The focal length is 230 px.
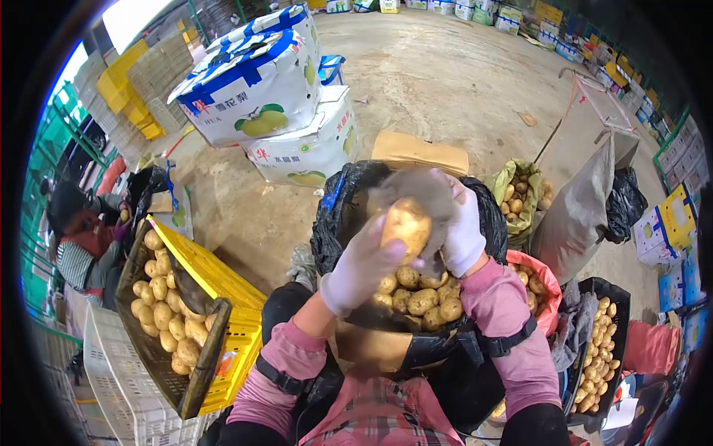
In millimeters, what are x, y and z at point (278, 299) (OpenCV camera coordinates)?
(-151, 101, 360)

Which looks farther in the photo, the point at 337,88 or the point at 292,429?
the point at 337,88

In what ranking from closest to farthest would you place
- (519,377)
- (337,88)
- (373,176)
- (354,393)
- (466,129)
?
(519,377), (354,393), (373,176), (337,88), (466,129)

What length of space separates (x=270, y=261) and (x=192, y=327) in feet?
1.52

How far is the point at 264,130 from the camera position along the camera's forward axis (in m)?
0.66

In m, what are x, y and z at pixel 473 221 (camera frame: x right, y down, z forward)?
(0.130, -0.023, 0.258)

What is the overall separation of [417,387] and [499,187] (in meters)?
0.65

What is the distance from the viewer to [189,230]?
976 millimetres

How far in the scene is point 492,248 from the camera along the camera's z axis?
505mm

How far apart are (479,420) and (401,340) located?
0.24 m

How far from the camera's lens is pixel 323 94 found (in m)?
0.78

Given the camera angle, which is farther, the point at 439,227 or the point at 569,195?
the point at 569,195

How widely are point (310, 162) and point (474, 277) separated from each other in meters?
0.71

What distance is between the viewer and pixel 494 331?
0.25 metres

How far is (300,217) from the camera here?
0.99m

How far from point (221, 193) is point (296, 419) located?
47.36 inches

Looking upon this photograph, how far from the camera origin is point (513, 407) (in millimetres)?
196

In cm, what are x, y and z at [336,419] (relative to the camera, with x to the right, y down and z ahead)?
(-5.8, 34.4, 33.6)

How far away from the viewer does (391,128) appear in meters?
1.14

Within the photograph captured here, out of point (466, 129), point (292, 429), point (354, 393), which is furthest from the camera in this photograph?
point (466, 129)

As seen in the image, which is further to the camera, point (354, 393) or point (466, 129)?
point (466, 129)

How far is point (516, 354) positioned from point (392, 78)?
1.78 m

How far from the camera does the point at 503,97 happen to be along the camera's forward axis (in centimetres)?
131.1
